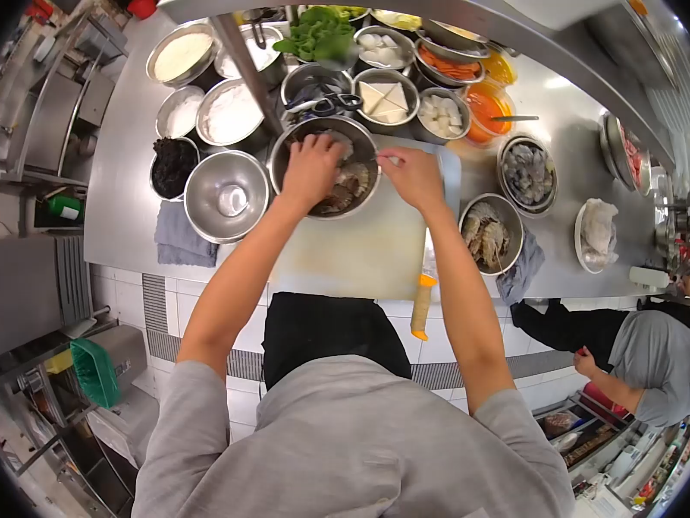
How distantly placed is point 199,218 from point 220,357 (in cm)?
25.1

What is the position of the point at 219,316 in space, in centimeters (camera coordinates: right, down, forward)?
(-15.5, 7.1, 29.7)

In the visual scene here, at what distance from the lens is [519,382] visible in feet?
4.99

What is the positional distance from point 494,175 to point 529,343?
4.879ft

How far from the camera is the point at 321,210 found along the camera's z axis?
477mm

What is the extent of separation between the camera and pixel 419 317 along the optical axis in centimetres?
52.7

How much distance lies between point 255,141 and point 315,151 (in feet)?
0.64

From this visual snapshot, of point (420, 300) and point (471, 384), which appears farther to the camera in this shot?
point (420, 300)

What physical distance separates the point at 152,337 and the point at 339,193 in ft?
5.20

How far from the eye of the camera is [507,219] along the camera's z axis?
0.54 metres

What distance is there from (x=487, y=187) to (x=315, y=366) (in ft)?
1.76

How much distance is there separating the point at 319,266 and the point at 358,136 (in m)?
0.27

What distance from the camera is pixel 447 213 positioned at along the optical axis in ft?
1.22

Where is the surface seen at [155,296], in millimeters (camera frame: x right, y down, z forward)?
(-1150, 232, 1295)

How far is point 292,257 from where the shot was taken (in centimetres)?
52.1

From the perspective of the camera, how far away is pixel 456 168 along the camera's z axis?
52.8 centimetres

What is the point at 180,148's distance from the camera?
437 millimetres

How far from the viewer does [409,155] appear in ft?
1.24

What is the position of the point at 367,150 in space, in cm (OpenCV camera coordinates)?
(4.5, -21.2, 49.1)
